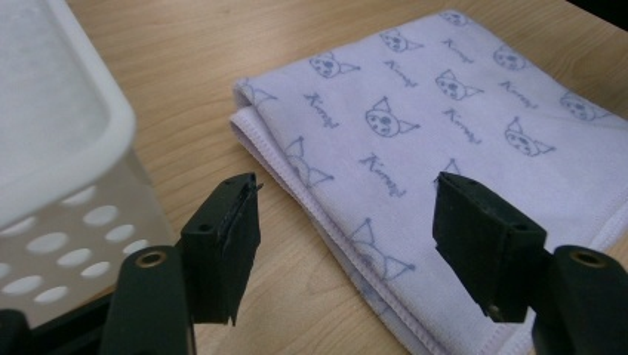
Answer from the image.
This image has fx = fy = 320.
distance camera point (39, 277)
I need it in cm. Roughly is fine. 10cm
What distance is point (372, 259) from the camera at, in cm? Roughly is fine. 13cm
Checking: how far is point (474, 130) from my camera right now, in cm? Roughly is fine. 18cm
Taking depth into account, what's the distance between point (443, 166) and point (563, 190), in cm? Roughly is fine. 6cm
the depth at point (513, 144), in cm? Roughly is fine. 18cm
